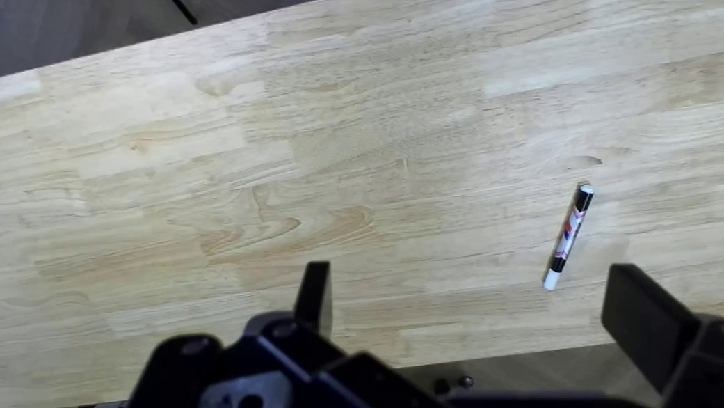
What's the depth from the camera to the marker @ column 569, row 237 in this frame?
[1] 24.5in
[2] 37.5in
1
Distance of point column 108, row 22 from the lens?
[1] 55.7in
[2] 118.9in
1
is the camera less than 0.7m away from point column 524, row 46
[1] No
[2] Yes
2
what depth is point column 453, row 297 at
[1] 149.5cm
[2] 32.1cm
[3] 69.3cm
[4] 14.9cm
3
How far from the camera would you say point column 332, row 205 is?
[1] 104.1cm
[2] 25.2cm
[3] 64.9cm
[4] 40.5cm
3
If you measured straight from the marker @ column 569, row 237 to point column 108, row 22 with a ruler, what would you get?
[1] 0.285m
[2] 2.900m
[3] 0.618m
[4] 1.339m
4
